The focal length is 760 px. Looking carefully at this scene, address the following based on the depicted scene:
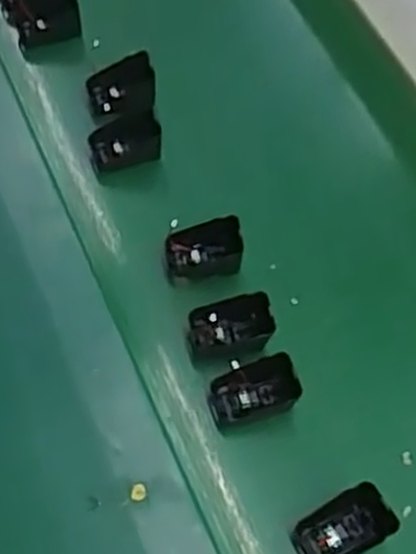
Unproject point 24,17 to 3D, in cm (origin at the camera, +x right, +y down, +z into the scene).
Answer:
(-20.0, -27.6, 85.8)

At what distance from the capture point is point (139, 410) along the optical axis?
624 millimetres

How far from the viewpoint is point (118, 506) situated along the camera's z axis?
1.867ft

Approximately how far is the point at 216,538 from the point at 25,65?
21.53 inches

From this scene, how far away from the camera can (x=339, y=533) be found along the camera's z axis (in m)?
0.578

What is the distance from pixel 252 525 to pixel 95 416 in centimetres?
15.4

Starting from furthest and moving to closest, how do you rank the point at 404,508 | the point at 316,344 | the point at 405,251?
the point at 405,251, the point at 316,344, the point at 404,508

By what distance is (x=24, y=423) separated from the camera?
60.8 cm

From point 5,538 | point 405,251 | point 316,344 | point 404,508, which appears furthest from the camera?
point 405,251

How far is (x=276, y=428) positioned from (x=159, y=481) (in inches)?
4.44

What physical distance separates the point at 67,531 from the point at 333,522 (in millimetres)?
206

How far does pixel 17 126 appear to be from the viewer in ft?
2.536

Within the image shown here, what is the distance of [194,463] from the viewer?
0.605m

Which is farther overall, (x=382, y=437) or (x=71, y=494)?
(x=382, y=437)

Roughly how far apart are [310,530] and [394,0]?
2.156 ft

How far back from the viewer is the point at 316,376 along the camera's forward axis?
2.177 ft

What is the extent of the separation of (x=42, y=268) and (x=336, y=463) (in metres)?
0.311

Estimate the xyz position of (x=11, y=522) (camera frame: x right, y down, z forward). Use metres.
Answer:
(-0.150, 0.188, 0.556)

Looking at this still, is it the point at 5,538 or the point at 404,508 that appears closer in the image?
the point at 5,538

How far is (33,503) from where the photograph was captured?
1.854ft

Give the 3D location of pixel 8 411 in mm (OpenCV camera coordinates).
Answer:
(-166, 111, 616)

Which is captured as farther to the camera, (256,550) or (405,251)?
(405,251)

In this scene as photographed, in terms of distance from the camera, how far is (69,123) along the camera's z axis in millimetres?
788
